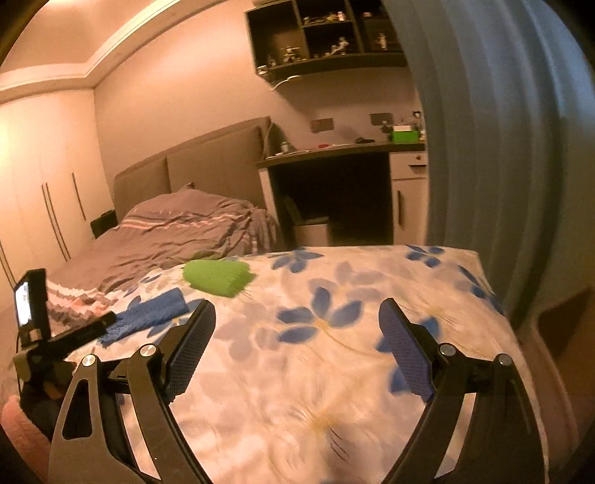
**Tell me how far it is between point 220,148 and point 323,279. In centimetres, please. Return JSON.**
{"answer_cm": 150.5}

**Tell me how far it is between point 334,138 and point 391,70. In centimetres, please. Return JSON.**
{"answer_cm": 73.5}

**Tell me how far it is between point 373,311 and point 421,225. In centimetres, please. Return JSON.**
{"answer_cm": 112.9}

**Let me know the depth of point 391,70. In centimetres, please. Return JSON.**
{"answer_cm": 124.2}

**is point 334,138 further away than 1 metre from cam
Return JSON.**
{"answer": true}

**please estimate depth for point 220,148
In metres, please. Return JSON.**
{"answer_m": 1.502}

